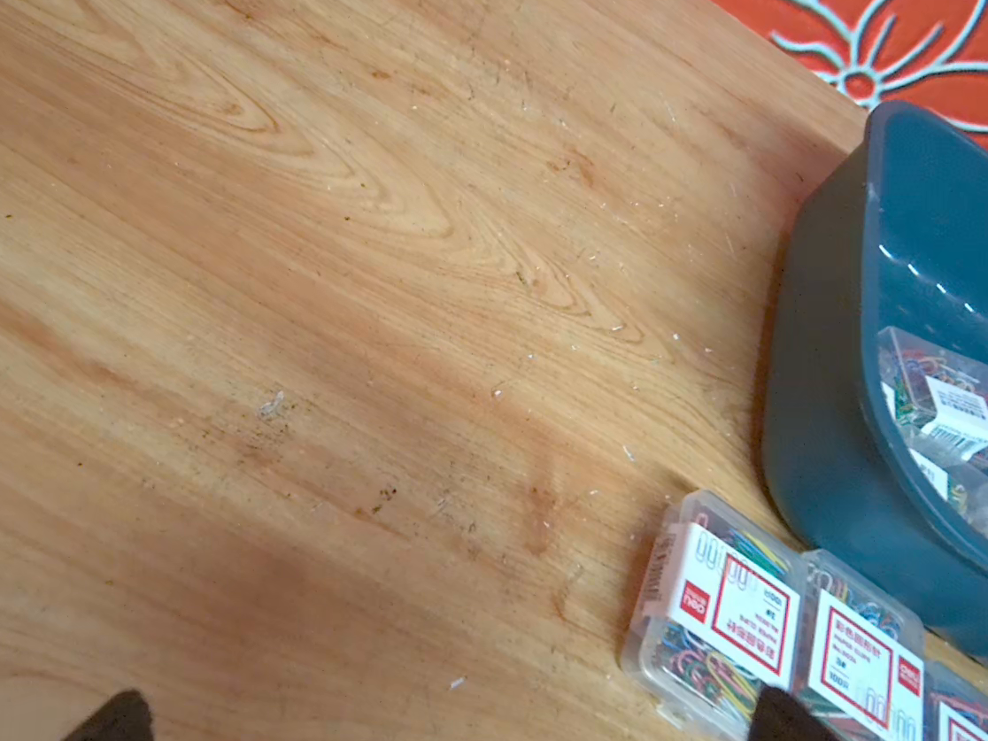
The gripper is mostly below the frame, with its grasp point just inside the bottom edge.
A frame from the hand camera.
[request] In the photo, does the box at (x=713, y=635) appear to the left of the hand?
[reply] nope
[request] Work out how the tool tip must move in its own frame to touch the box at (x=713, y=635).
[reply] right 87 mm; down 70 mm; forward 78 mm
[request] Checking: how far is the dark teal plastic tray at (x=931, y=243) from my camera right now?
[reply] 354 mm
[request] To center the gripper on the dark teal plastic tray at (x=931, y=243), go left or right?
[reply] right
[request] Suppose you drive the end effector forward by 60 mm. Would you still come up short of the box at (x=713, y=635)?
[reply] yep
